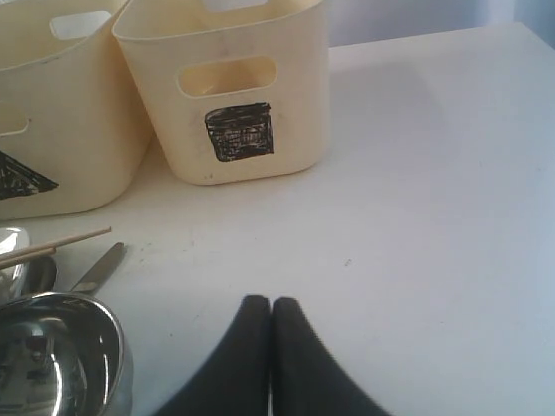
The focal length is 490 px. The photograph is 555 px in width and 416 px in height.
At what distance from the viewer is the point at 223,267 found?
1.255 ft

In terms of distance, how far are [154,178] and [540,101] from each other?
0.40 m

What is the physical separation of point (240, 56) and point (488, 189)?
225 millimetres

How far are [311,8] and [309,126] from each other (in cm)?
10.8

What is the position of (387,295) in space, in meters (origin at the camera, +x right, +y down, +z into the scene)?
(0.074, 0.059, 0.334)

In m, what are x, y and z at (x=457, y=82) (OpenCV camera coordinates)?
(0.203, -0.142, 0.558)

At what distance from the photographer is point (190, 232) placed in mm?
424

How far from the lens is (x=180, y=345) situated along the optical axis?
330mm

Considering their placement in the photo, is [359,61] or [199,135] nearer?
[199,135]

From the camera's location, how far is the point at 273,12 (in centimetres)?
58.5

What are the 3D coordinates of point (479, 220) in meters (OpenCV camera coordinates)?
(0.152, 0.010, 0.376)

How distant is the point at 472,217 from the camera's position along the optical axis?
0.38 m

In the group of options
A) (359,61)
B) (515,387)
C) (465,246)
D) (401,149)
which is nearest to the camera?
(515,387)

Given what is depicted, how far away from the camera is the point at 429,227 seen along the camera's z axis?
379 mm

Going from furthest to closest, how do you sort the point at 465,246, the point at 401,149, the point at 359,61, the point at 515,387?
1. the point at 359,61
2. the point at 401,149
3. the point at 465,246
4. the point at 515,387

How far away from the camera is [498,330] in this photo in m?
0.30

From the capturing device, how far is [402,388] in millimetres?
281

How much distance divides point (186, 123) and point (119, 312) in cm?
16.5

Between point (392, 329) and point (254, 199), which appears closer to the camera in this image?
point (392, 329)

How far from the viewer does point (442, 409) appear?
0.881 ft

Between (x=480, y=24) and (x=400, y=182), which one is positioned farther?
(x=480, y=24)

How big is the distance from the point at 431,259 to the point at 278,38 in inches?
7.67

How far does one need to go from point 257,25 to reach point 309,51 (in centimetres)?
4.8
